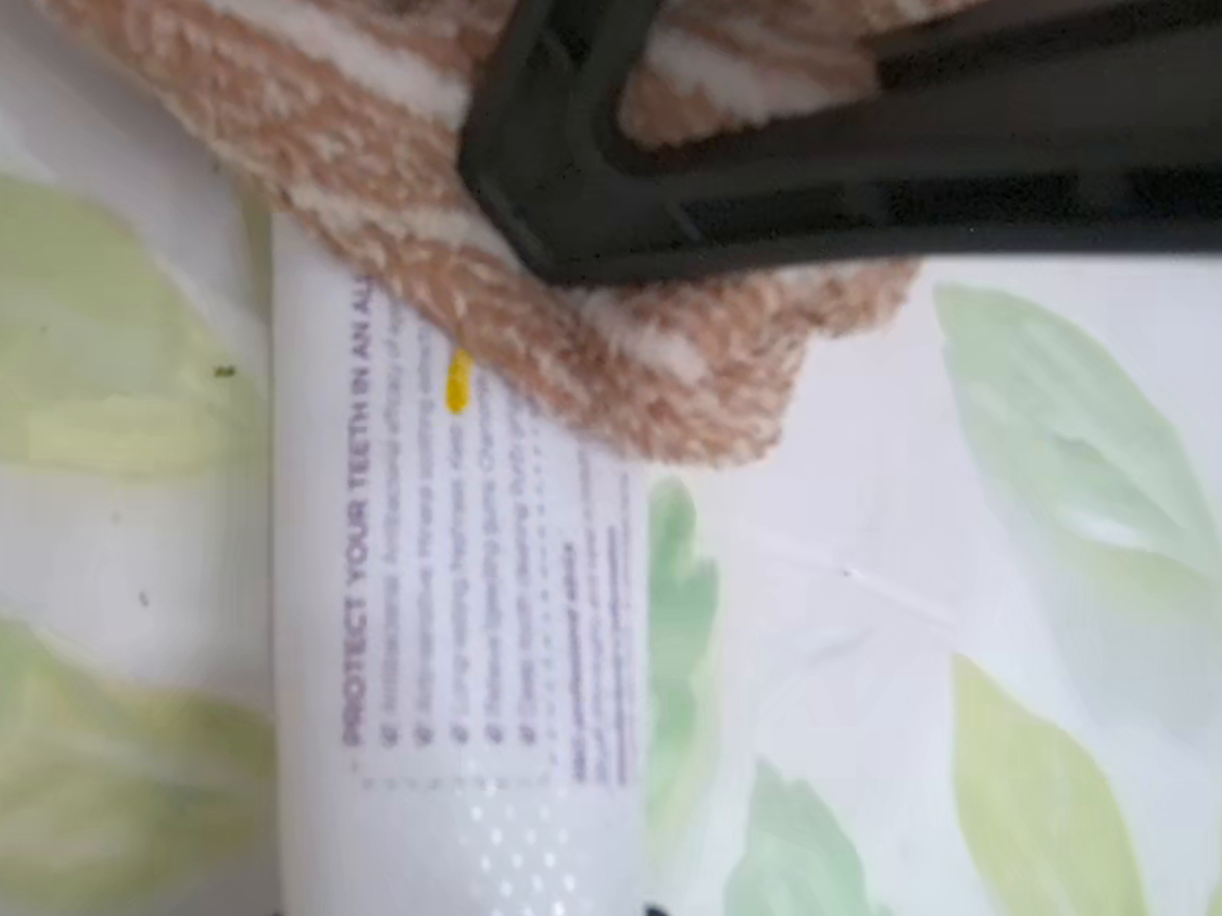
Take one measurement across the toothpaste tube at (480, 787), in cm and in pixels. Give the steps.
Real size ≈ 2.9 cm
Opposite edges: (280, 788), (639, 787)
Size in pixels = √((639 − 280)² + (788 − 787)²) = 359 px
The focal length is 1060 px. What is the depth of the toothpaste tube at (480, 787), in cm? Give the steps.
Distance = focal length × real size ÷ size in pixels = 1060 × 2.9 ÷ 359 = 8.6 cm
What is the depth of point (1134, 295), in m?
0.144
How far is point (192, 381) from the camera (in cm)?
10.5
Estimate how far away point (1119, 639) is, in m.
0.131
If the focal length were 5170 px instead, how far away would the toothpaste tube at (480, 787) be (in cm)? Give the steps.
Distance = focal length × real size ÷ size in pixels = 5170 × 2.9 ÷ 359 = 41.8 cm
